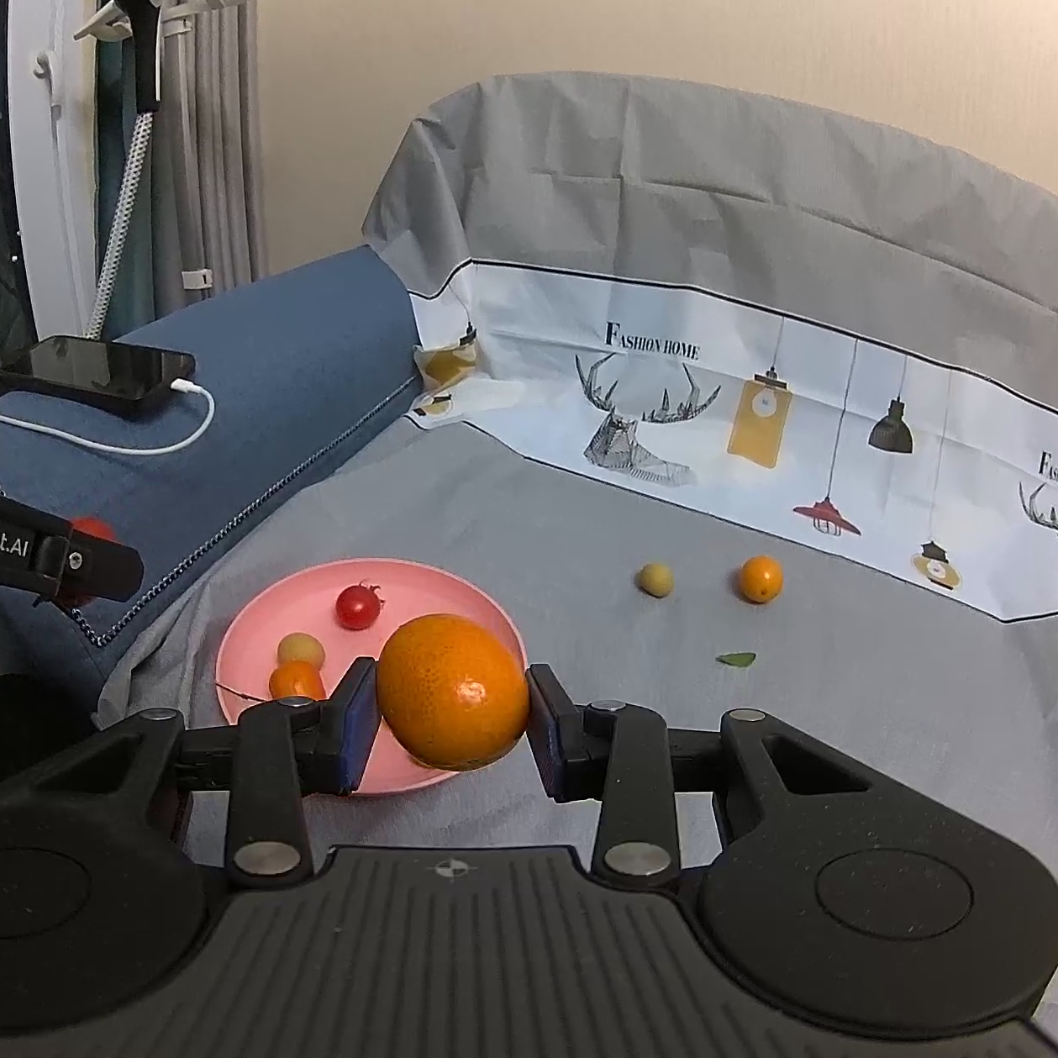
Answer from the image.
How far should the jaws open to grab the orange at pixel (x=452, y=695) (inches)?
1.4 inches
